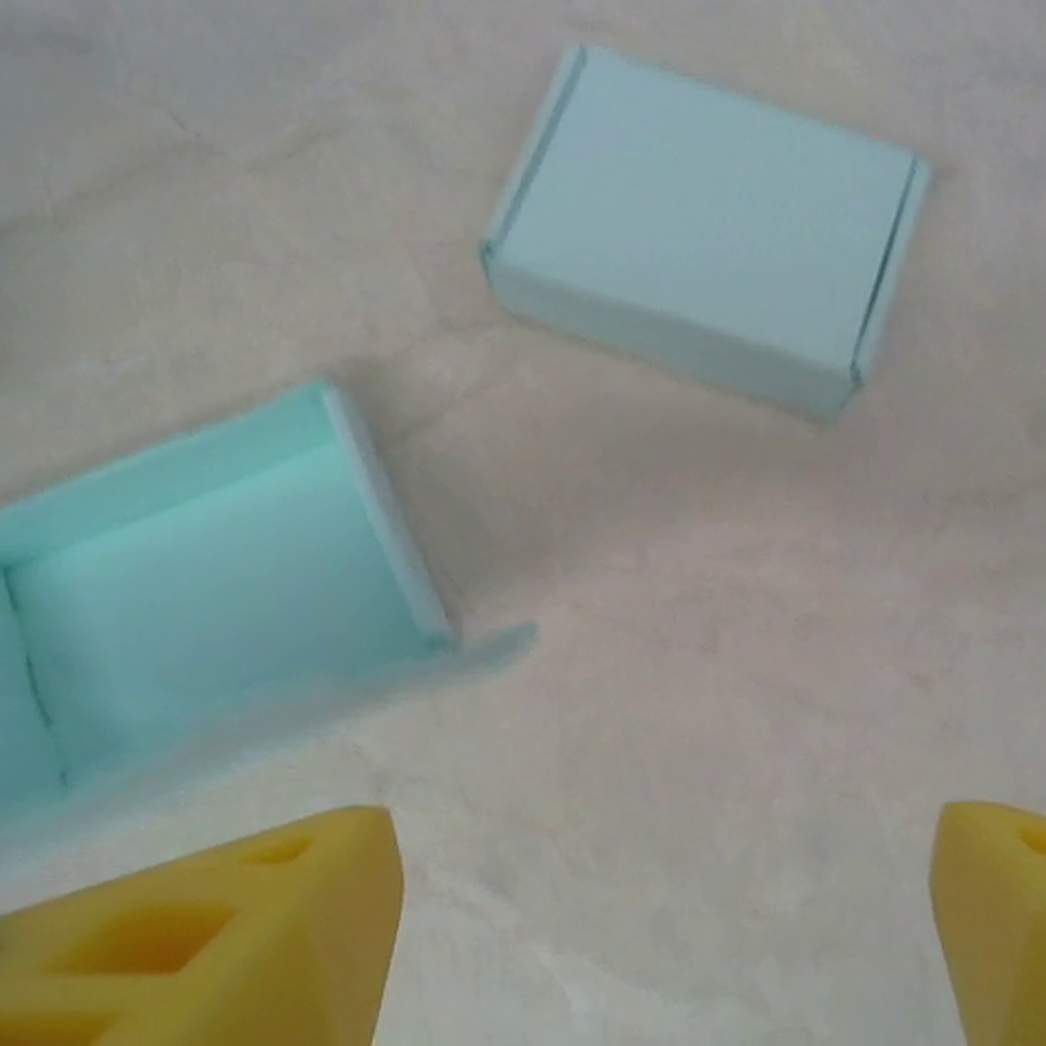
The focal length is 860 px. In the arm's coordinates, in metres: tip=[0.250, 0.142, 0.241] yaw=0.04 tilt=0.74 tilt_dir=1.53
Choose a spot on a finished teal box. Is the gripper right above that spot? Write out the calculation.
Finished teal box: at (715, 234)
Where the gripper would land: (615, 797)
Error right in the picture ≈ 0.037 m
Error up in the picture ≈ 0.208 m
Picture right, in the arm's axes = (cos(yaw), sin(yaw)) = (cos(0.04), sin(0.04)) = (0.999, 0.040)
Picture up, in the arm's axes = (-sin(yaw), cos(yaw)) = (-0.040, 0.999)
Move = error right · picture right + error up · picture up = 0.037 · (0.999, 0.040) + 0.208 · (-0.040, 0.999) = (0.029, 0.209) m
Goal = tip + move = (0.250, 0.142) + (0.029, 0.209) = (0.279, 0.351) m
Length of the move = √(0.029² + 0.209²) = 0.211 m
Lined up (within 0.02 m)? 0.211 ≥ 0.02, so no
